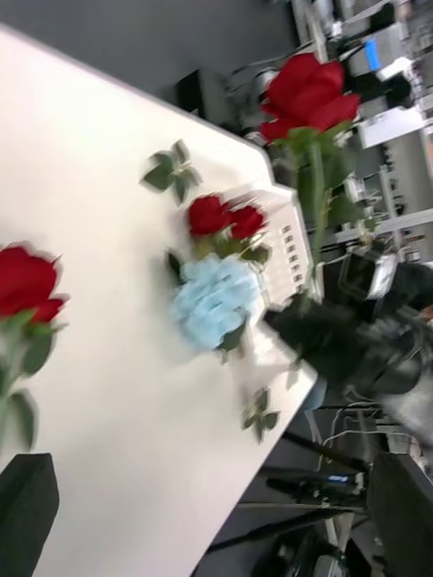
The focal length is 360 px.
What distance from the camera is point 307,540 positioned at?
232.9cm

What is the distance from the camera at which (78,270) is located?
42.4 cm

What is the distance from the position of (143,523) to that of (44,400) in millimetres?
211

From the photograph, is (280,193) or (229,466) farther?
(280,193)

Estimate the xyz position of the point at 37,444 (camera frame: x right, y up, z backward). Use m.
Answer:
(-0.174, -0.153, -0.344)

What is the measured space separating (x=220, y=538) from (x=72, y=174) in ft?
6.178

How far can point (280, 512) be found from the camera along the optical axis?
2242 mm

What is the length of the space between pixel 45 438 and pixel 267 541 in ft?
7.554

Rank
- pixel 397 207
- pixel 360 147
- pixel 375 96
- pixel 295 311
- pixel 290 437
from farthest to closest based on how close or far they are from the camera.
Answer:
1. pixel 397 207
2. pixel 360 147
3. pixel 375 96
4. pixel 290 437
5. pixel 295 311

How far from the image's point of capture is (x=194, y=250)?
64.5 cm

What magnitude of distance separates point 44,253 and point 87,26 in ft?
5.934

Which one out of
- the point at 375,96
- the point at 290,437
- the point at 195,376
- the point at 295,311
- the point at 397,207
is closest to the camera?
the point at 295,311

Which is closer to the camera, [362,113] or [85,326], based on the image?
[85,326]

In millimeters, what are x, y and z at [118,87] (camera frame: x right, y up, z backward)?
(-150, 314, -548)

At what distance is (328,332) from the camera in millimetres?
358

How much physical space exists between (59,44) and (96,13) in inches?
15.83

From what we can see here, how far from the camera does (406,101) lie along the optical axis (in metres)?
1.829

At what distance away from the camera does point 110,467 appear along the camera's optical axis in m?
0.409

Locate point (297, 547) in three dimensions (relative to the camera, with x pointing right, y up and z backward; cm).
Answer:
(53.3, -167.4, -225.6)

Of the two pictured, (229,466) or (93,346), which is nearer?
(93,346)

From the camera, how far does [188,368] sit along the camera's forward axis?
0.568m

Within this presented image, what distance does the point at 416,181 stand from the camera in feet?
16.633

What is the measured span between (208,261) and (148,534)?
0.365m
